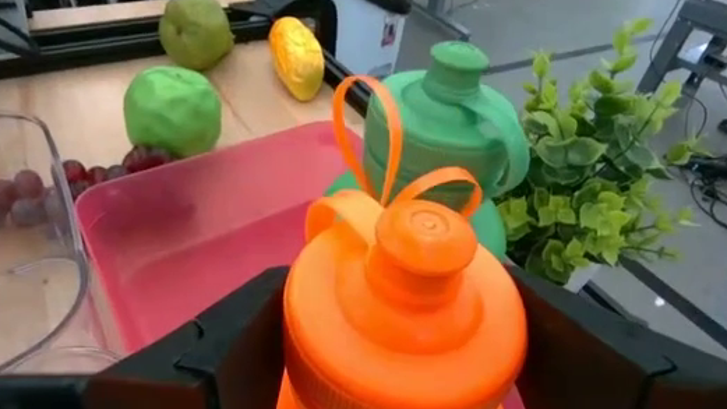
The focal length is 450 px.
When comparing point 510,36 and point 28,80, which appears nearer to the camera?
point 28,80

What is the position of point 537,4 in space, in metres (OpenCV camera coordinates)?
(1.273, -1.460, 3.357)

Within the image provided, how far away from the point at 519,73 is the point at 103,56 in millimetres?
2383

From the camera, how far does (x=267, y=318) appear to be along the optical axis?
0.08 metres

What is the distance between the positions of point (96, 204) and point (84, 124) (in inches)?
7.78

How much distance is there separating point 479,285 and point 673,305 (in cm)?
167.0

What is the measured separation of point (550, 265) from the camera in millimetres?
220

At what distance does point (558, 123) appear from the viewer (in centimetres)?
20.7

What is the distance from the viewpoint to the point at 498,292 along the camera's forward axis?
8.8cm

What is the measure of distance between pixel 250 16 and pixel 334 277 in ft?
1.93

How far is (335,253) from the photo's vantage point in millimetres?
87

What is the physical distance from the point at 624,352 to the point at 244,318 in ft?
0.19

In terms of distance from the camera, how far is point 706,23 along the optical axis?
2044 mm

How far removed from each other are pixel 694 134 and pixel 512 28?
1293 mm

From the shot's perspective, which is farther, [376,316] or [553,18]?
[553,18]

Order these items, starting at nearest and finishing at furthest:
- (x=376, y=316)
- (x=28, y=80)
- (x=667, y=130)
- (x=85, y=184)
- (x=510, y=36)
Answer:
(x=376, y=316) → (x=85, y=184) → (x=28, y=80) → (x=667, y=130) → (x=510, y=36)

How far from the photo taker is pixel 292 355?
7.9 cm

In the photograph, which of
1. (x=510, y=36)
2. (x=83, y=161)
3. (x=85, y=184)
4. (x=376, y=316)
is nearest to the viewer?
(x=376, y=316)

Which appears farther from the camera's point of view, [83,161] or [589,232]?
[83,161]

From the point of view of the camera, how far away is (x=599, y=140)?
0.22 m

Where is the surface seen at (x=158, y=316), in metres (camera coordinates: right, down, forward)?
(-0.127, 0.069, 0.274)

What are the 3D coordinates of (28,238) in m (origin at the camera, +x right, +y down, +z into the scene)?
(-0.234, 0.023, 0.306)

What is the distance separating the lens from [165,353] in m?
0.06
